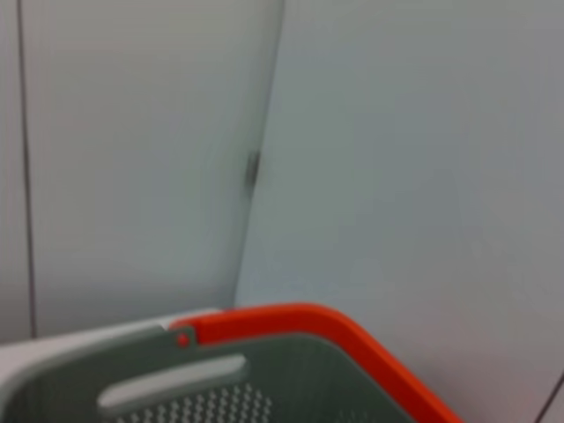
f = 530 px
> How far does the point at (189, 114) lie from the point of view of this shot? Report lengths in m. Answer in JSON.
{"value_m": 0.627}
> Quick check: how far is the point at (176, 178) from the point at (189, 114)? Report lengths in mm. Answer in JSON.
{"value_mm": 84}
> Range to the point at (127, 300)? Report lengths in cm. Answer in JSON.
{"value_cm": 73.2}
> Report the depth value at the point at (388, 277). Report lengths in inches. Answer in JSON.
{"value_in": 19.8}
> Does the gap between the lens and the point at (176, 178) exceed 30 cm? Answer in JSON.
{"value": true}
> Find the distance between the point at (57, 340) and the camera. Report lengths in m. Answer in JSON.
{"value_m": 0.590}
